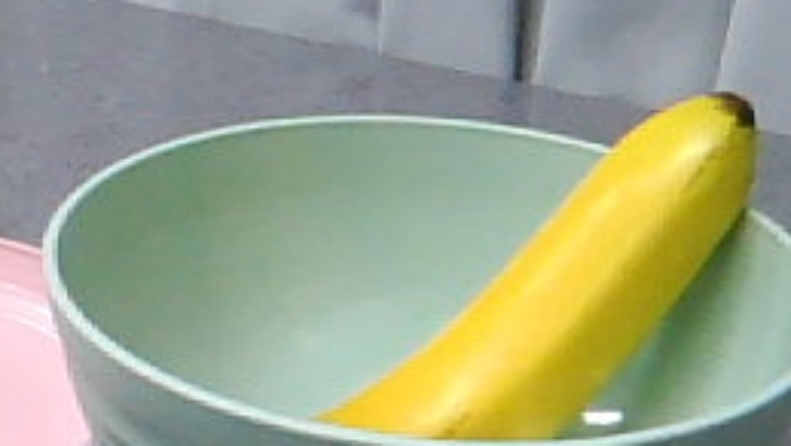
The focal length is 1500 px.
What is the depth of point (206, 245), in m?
0.455
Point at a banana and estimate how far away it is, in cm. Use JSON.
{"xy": [511, 368], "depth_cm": 39.7}
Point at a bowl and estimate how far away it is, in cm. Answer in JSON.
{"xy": [242, 273], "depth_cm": 46.4}
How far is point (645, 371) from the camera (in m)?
0.440
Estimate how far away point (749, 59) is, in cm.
78.0
